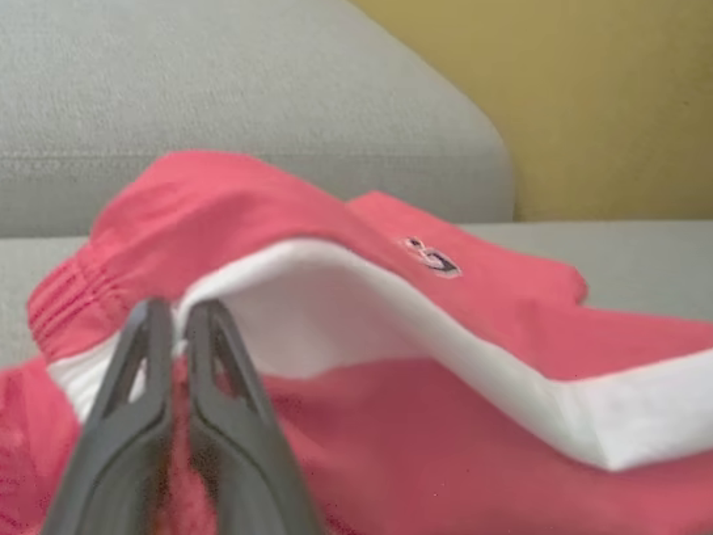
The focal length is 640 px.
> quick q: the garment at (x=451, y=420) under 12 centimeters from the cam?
no
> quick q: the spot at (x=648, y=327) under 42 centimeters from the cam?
yes
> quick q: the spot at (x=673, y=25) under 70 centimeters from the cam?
yes
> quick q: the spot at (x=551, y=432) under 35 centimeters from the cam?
yes
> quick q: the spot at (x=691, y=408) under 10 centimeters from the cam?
no
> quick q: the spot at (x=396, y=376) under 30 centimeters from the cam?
yes
